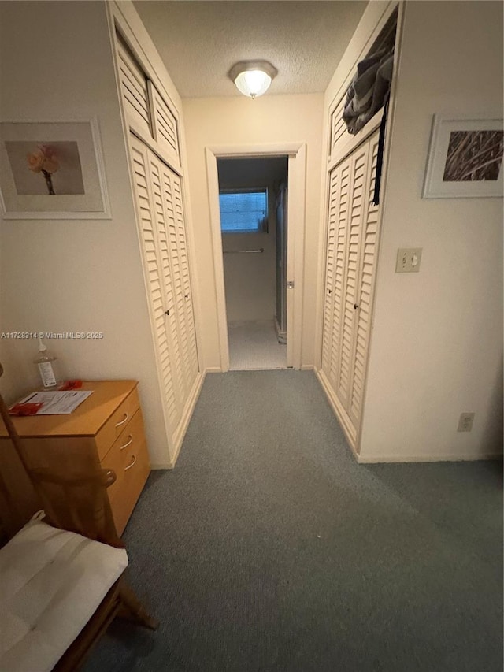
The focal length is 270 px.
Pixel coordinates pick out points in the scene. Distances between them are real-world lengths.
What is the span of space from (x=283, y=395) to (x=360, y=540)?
1201 mm

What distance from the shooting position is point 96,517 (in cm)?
90

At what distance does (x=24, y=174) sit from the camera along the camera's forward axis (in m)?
1.14

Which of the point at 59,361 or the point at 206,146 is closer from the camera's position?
the point at 59,361

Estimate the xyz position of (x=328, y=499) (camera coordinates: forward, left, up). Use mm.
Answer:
(1406, -398, -850)

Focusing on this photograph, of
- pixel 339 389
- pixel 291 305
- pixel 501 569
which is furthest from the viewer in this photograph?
pixel 291 305

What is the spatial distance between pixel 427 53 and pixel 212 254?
1768mm

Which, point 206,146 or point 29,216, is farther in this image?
point 206,146

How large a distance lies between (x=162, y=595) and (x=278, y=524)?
0.54m

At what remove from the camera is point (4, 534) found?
1072 mm

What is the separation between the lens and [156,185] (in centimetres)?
157

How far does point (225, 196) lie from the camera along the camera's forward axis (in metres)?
3.95

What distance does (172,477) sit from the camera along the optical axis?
1.58 m

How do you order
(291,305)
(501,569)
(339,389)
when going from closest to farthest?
1. (501,569)
2. (339,389)
3. (291,305)

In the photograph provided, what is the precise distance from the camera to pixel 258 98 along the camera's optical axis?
6.79 feet

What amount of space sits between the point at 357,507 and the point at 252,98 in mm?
2744

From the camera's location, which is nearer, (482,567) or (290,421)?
(482,567)

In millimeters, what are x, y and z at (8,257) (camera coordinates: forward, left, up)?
(1221, 1098, 355)

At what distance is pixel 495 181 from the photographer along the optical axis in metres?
1.18

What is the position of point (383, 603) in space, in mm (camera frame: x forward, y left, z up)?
(1000, -483, -984)

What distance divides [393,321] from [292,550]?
1.16 metres

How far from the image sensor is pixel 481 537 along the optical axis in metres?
1.19

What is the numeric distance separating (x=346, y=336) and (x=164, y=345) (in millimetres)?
1198
